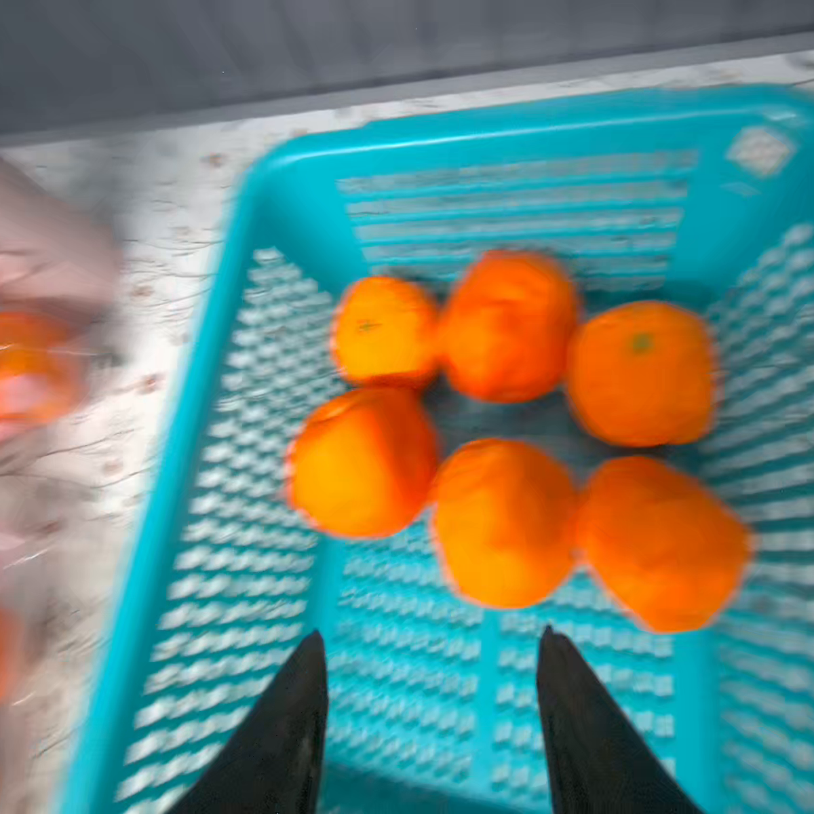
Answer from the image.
Query: For reaching the teal basket seen at (696,199), does the orange seen at (507,493) go up or down in the picture?
Result: Up
Query: Horizontally in the photo, is the path from the teal basket seen at (696,199) to the orange seen at (507,493) to the right or to the left?
Result: Left
Query: Is the orange seen at (507,493) thinner than 4 cm in width?
Result: No
